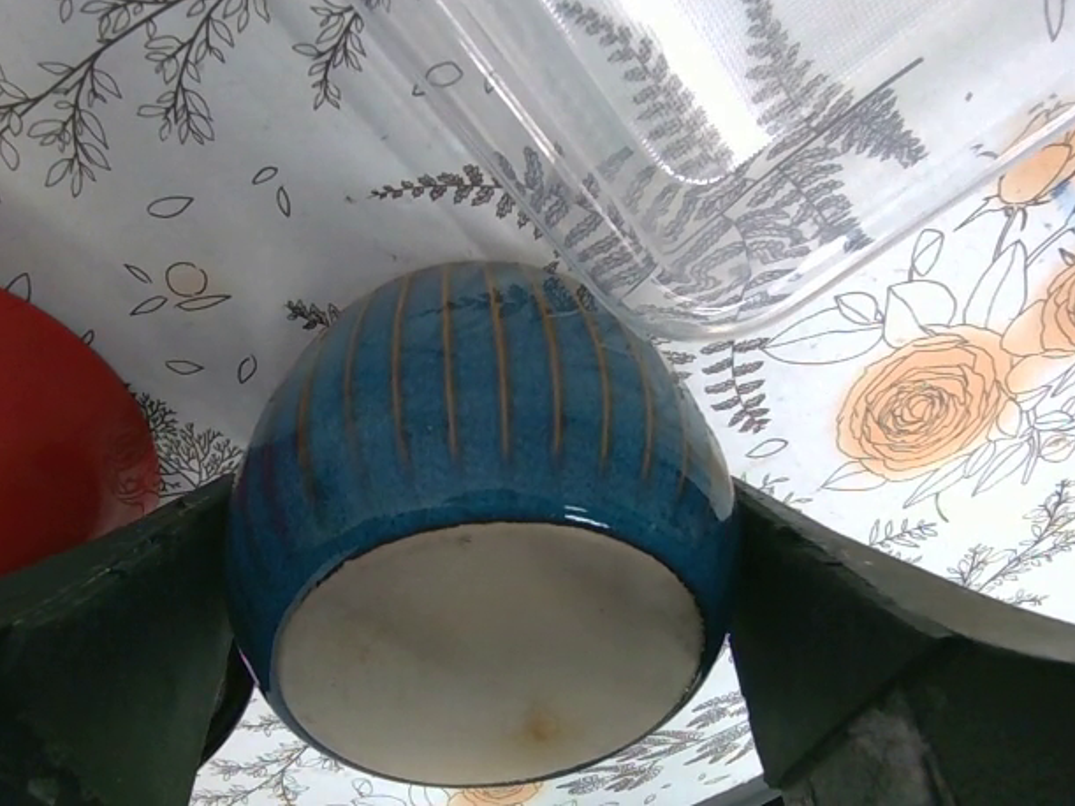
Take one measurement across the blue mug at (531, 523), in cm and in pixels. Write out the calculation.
Physical span: about 7.7 cm
Opposite edges: (227, 523), (736, 523)
Apparent span = 736 - 227 = 509 px
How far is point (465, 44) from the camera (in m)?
0.12
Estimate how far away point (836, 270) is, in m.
0.15
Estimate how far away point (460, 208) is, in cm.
13.6
